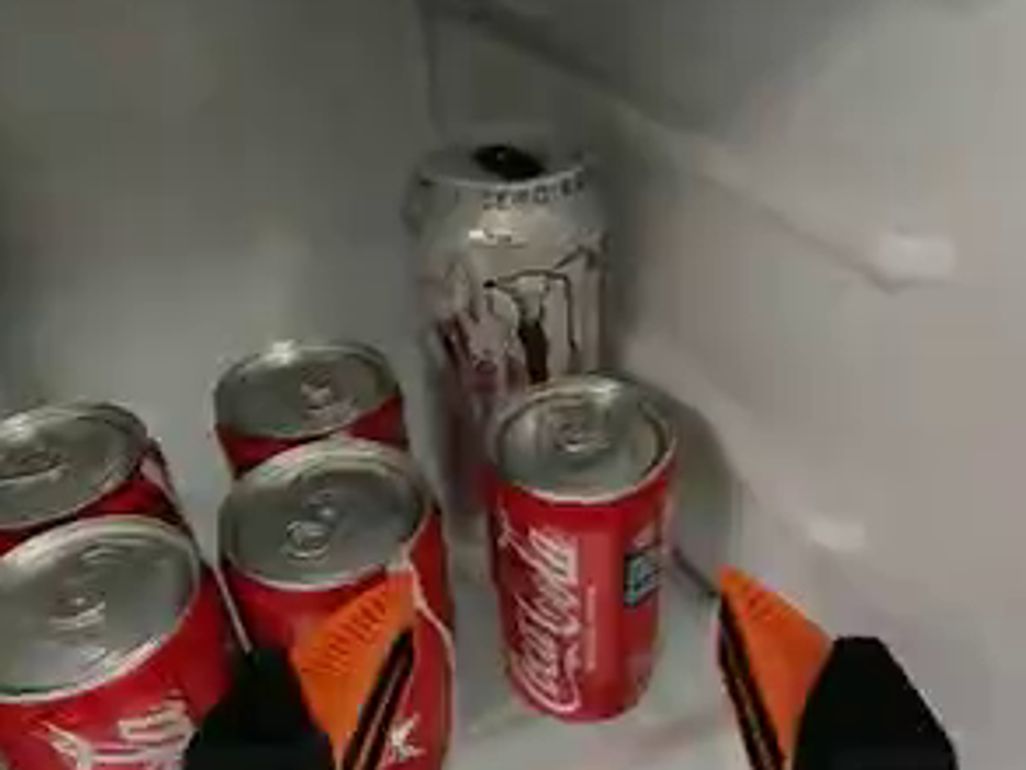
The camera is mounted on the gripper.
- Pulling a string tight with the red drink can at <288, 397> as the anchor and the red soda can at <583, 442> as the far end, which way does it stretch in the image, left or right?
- right
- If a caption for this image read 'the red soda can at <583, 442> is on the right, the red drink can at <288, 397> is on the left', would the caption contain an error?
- no
